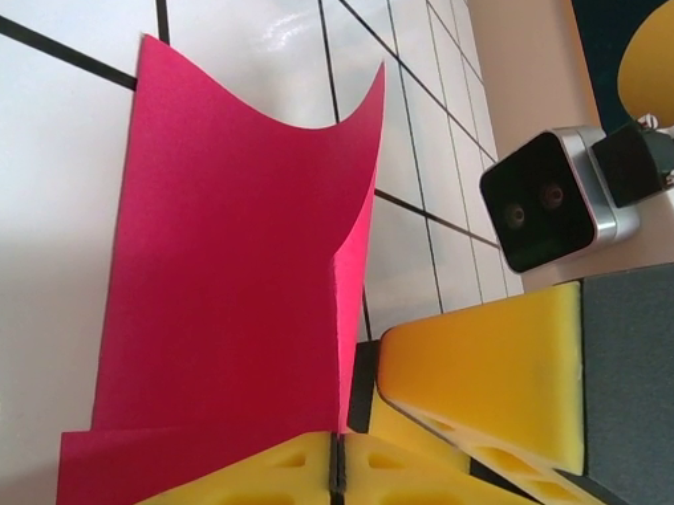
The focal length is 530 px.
is the surface at x=271, y=78 closer than 0.1 meters to the camera
Yes or no?
no
The surface at x=85, y=355 — depth? Tell me briefly.
It's 0.102 meters away.
what is distance of the surface at x=183, y=267 to the camera
Tell me briefly.
Depth: 0.128 meters.
Camera-wise, the surface at x=198, y=488 or the surface at x=98, y=94, which is closer? Tell me briefly.
The surface at x=198, y=488 is the nearer one.
